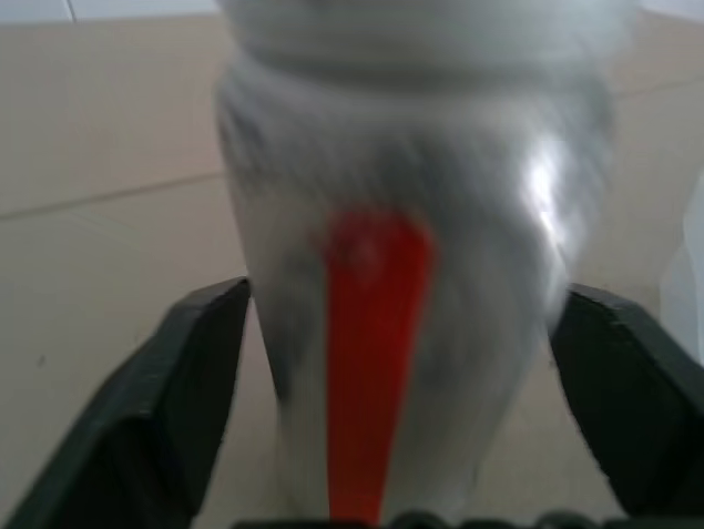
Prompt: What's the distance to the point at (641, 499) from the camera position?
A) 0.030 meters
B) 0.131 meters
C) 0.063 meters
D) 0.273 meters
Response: C

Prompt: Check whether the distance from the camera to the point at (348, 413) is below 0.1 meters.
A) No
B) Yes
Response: B

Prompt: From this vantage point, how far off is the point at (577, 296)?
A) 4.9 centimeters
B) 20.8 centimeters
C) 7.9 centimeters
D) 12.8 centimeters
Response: C

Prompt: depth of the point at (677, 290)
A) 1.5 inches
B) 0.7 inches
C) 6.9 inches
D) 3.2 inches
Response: C

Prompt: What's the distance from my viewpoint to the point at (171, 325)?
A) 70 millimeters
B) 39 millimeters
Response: A

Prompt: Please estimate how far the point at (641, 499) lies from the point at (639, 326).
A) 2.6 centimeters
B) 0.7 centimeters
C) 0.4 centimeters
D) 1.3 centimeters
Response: A

